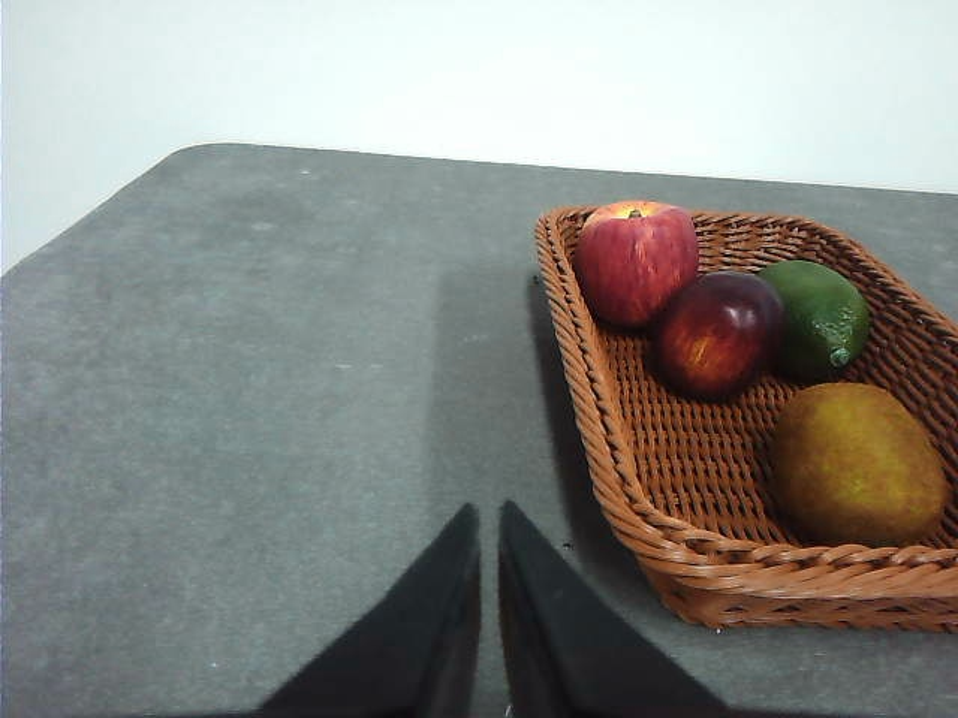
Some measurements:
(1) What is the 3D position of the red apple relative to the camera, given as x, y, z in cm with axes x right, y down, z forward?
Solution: (7.9, -5.2, 36.5)
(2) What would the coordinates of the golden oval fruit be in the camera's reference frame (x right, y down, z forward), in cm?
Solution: (13.4, 3.8, 24.9)
